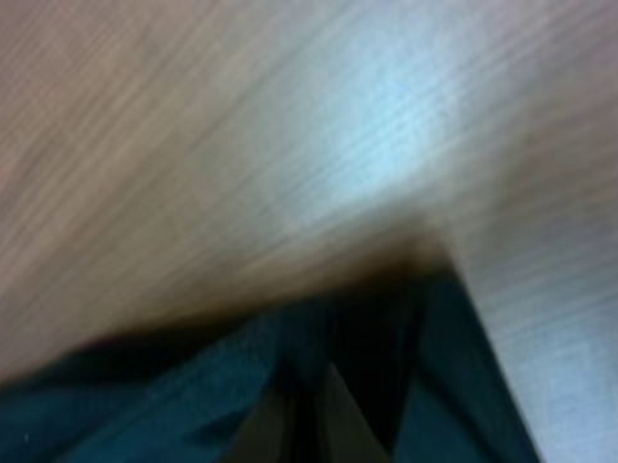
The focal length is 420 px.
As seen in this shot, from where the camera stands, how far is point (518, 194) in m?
0.165

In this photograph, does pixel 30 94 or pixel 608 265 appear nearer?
pixel 608 265

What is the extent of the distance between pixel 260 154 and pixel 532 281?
13.0cm

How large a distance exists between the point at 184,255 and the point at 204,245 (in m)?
0.014

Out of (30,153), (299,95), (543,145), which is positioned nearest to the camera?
(543,145)

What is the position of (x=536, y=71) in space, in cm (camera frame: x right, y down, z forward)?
(8.4, -5.9, 15.4)

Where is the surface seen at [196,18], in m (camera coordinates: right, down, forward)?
(-0.052, -0.098, 0.190)

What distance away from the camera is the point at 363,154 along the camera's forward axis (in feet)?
0.593

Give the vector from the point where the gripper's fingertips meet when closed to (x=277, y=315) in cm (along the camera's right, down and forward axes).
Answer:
(-1.5, 0.9, 11.9)

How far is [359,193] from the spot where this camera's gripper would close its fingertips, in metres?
0.107

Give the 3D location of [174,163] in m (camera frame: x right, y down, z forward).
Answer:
(-0.069, -0.035, 0.212)

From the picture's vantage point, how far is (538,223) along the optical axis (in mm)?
166

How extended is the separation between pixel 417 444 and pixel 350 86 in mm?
172

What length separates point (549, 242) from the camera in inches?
6.54

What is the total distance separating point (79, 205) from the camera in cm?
23.9

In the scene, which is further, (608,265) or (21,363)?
(21,363)

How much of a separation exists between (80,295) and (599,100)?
0.924 feet

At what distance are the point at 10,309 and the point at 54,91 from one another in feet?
0.509

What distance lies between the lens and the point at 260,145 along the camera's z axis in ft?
0.638

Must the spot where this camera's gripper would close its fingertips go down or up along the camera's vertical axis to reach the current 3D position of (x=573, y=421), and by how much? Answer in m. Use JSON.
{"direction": "down", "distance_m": 0.047}

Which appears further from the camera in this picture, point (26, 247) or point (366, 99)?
point (26, 247)

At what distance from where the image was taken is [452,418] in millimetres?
196

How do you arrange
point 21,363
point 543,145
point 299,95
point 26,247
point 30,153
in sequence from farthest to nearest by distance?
point 21,363, point 26,247, point 30,153, point 299,95, point 543,145

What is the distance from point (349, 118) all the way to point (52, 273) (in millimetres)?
210

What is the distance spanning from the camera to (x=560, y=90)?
0.153m

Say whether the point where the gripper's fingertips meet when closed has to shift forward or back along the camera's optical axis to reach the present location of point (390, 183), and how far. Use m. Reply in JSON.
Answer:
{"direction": "forward", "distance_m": 0.085}

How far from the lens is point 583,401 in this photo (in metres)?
0.177
